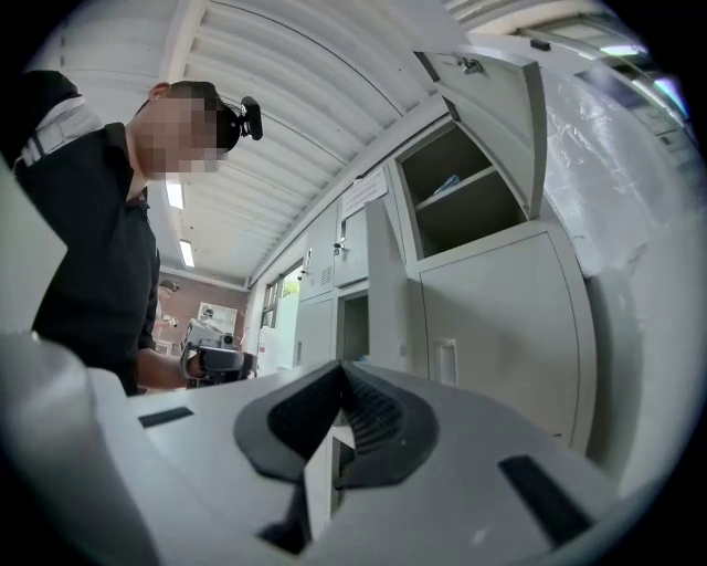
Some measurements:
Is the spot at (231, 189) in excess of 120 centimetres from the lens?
Yes
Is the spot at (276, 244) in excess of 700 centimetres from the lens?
No
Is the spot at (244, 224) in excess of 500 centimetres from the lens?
No
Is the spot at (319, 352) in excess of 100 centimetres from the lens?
No
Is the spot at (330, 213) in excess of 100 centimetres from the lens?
No
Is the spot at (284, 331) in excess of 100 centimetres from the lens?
Yes
